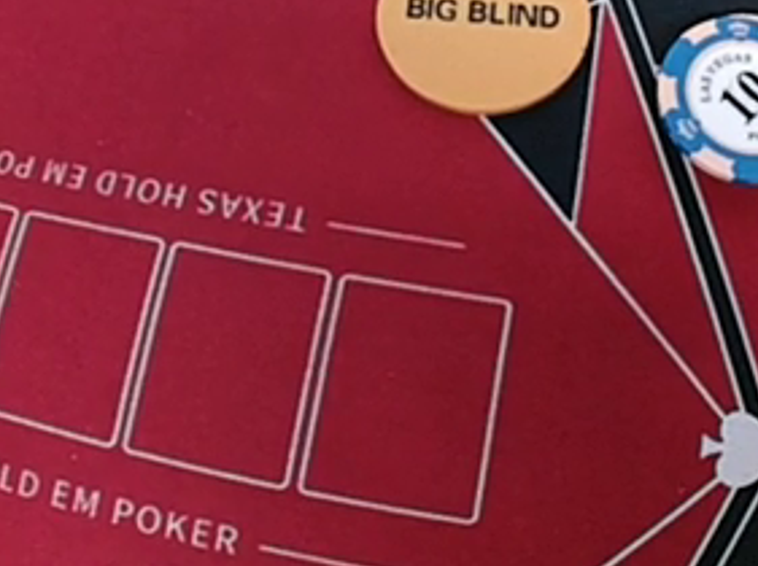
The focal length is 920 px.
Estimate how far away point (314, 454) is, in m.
0.170
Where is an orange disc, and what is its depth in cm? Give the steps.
Location: (481, 9)
Endpoints: (379, 22), (589, 22)
Span in pixels = 589 - 379 = 210 px
Real span ≈ 4.8 cm
Depth = focal length * real span / span in pixels = 920 * 4.8 / 210 = 21.0 cm
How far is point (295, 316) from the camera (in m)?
0.181
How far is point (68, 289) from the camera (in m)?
0.180
